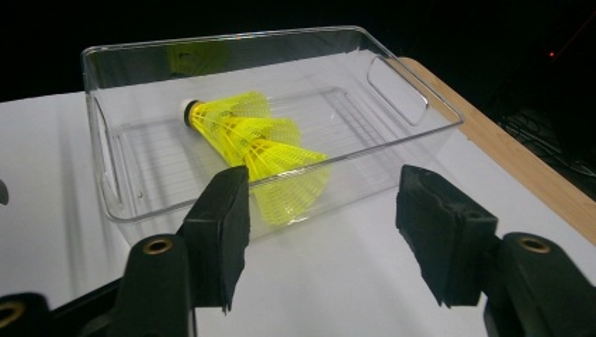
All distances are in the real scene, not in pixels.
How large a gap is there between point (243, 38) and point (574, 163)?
5.839 ft

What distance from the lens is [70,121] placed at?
27.2 cm

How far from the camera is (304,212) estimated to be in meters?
0.234

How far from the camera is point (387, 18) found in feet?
3.972

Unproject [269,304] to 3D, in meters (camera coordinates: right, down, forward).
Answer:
(-0.019, 0.091, 0.204)

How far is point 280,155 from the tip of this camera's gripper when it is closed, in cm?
10.5

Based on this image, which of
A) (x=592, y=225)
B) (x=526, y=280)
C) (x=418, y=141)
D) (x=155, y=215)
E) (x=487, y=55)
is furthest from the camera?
(x=487, y=55)

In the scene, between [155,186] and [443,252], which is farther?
[155,186]

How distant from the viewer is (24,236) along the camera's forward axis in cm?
20.4

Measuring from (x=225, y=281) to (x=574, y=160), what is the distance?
1.883 metres

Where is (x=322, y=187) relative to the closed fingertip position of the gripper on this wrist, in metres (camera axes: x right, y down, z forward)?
(0.008, 0.007, 0.099)

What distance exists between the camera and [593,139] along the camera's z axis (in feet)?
4.432

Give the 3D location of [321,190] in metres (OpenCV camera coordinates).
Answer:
(0.017, 0.015, 0.215)

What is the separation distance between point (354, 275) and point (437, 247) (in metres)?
0.163

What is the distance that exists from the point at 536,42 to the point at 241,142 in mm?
1434

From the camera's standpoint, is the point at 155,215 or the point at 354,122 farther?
the point at 354,122

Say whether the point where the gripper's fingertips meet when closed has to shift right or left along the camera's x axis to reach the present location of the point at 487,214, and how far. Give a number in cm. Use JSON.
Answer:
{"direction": "right", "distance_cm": 3.3}

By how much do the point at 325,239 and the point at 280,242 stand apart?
0.118 feet

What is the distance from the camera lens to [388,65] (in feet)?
0.998

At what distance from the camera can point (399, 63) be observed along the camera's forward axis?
0.292 metres

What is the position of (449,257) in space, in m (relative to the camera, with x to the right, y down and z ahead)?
(0.035, 0.021, 0.071)

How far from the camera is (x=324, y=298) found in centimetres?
21.2

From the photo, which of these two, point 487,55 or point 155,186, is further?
point 487,55

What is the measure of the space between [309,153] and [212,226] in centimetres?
15.2

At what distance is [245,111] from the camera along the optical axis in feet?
0.809

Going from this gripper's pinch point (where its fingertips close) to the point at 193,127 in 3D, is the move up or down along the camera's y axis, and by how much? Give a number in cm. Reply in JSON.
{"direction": "up", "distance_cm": 4.4}

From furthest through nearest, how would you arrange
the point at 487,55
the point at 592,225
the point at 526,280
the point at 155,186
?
the point at 487,55 → the point at 592,225 → the point at 155,186 → the point at 526,280
